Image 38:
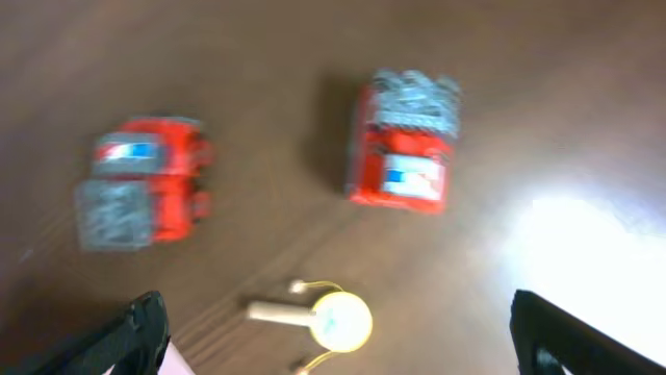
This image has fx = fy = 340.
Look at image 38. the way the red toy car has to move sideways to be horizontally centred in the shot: right.
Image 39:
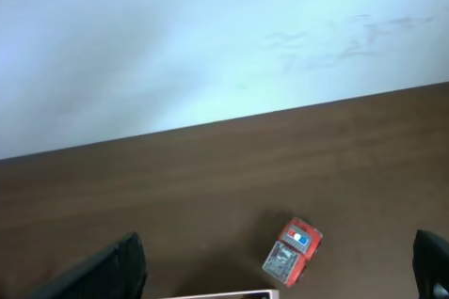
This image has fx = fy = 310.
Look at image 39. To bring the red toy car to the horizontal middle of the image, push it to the left.
